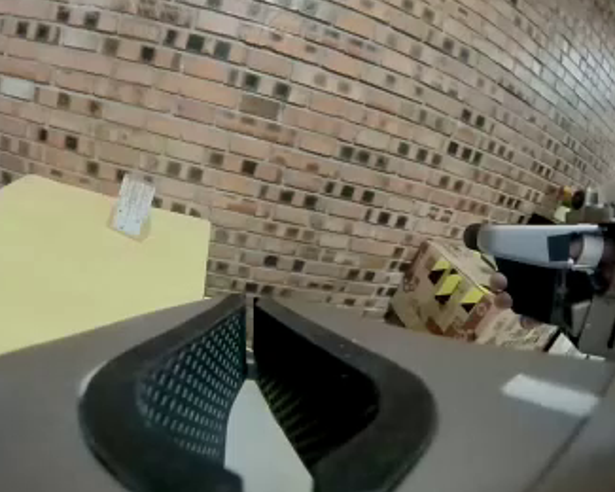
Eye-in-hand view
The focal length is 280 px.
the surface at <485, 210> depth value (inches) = 45
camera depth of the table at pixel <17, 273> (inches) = 15
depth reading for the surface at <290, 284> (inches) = 42
